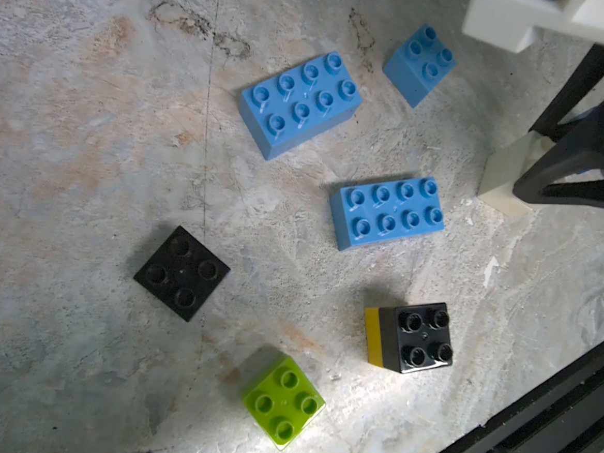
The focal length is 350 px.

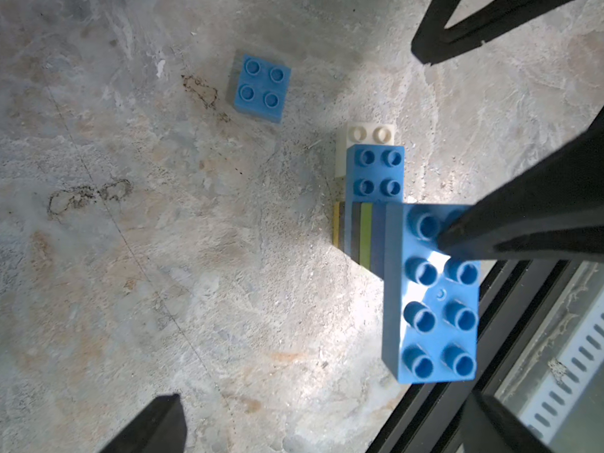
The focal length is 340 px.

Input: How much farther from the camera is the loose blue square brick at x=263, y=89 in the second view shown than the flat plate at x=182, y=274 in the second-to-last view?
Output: 5.7cm
